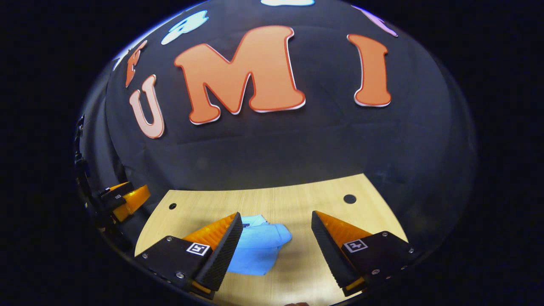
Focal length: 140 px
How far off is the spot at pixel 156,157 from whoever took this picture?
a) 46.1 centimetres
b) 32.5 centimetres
a) 46.1 centimetres
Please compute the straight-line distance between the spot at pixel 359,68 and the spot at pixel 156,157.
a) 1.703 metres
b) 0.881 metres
b) 0.881 metres
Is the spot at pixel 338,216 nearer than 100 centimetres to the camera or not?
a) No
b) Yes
b) Yes
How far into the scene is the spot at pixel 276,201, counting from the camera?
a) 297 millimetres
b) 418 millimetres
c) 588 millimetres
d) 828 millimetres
c) 588 millimetres
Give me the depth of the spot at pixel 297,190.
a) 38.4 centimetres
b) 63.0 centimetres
b) 63.0 centimetres
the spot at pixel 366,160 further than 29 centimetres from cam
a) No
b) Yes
b) Yes
